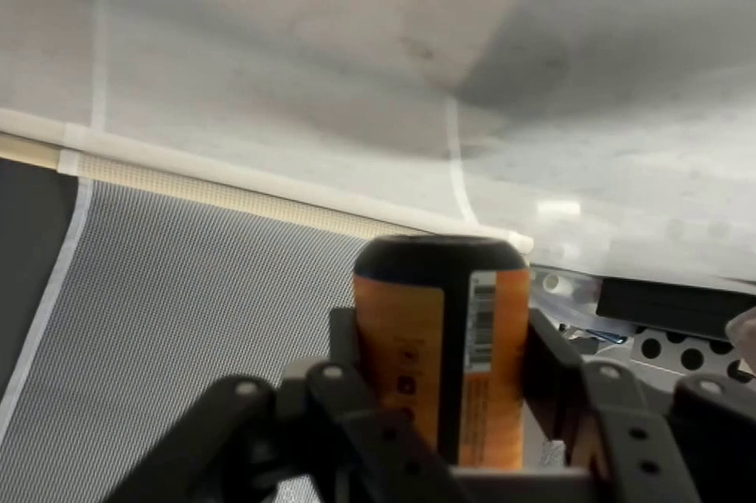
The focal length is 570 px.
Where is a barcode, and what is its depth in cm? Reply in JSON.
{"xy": [484, 278], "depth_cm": 13.8}
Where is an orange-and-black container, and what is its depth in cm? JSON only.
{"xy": [439, 284], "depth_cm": 13.7}
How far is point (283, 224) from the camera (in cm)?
48.2
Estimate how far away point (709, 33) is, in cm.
7.4
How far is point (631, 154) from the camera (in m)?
0.131
